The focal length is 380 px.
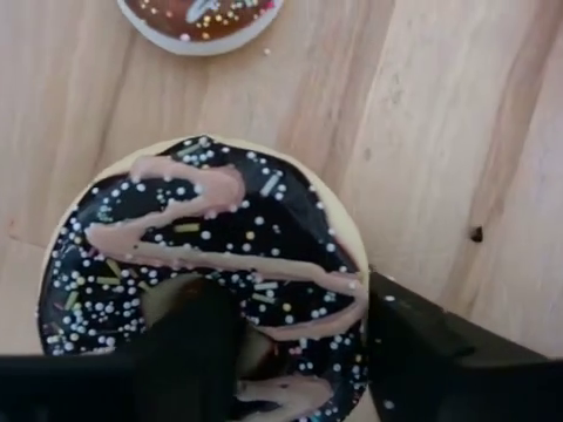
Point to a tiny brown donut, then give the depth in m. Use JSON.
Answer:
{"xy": [199, 18], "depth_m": 0.093}

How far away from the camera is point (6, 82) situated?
0.326 ft

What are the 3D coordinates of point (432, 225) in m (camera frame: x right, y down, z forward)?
(0.041, 0.004, 0.107)

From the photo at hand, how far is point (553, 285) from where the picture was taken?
10.9cm

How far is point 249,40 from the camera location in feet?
0.334

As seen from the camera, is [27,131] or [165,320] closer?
[165,320]

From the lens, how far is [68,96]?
0.330 feet

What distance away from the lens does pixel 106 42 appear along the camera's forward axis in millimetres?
100

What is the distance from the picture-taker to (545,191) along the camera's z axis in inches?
4.24

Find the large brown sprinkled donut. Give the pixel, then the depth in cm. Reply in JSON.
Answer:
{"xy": [221, 245], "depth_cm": 7.6}

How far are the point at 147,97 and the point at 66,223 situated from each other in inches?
1.66

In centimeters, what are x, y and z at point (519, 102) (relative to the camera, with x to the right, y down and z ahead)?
(6.4, -2.9, 10.6)

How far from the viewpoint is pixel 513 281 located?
0.356 ft

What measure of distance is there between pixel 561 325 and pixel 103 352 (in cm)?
12.0

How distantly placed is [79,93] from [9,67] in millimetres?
21

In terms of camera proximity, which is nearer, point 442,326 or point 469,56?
point 442,326

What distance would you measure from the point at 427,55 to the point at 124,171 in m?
0.084

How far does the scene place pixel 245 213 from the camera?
7.6cm
